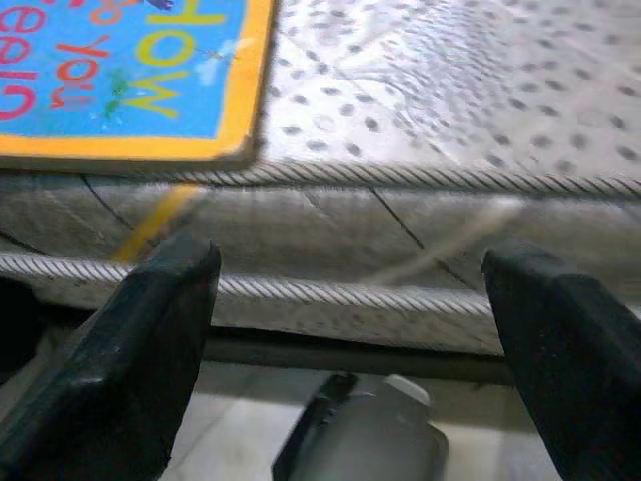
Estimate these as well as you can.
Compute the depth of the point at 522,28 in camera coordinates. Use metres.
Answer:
Approximately 0.19m
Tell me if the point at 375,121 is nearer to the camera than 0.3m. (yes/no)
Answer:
Yes
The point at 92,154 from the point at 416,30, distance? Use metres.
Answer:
Approximately 0.16m
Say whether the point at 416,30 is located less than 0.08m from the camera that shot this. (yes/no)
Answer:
No
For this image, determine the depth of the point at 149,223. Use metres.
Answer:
Approximately 0.19m
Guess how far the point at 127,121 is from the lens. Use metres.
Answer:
Approximately 0.18m
